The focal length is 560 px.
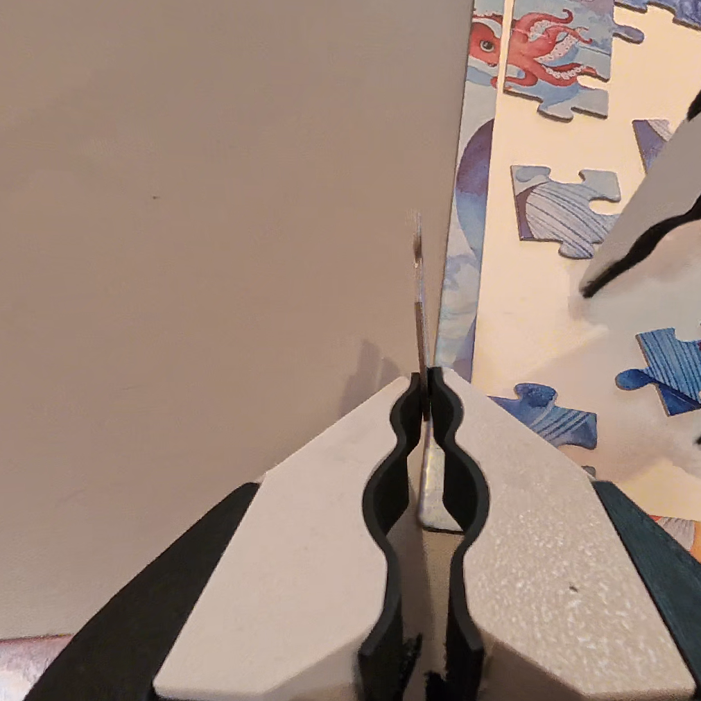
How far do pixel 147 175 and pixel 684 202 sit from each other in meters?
0.179

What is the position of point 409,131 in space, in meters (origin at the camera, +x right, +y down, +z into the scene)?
(0.026, -0.084, 0.237)

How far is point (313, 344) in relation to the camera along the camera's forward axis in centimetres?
19.7

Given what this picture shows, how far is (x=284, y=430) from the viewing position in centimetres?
18.4

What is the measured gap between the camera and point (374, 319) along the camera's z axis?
20.2 cm

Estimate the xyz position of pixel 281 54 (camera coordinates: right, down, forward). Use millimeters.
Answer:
(-23, -113, 247)

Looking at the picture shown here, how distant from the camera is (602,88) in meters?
0.254

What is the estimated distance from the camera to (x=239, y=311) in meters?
0.201

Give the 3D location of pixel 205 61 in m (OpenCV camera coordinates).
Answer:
(-0.051, -0.106, 0.243)

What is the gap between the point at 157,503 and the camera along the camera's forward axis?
0.173m

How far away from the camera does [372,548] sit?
7.9 centimetres

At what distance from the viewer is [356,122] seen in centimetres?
23.7

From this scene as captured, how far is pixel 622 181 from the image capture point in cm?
23.5
